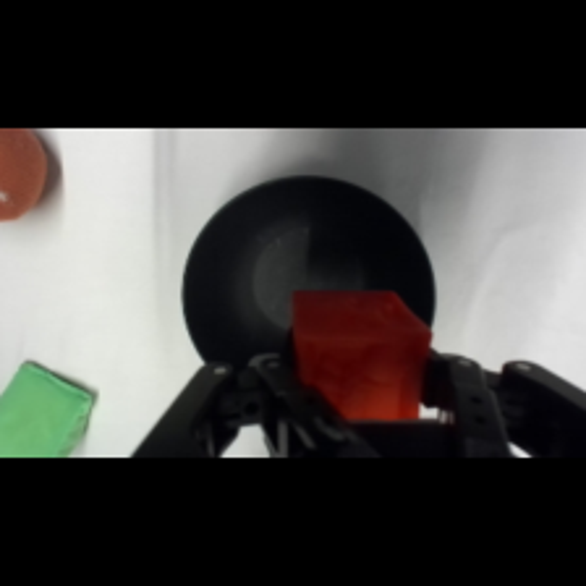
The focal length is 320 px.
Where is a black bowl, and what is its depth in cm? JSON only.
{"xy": [273, 241], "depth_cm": 26.2}
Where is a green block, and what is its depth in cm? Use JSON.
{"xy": [40, 414], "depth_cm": 30.4}
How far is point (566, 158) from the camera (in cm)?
23.1
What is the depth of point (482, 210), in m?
0.246
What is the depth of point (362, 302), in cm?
14.9
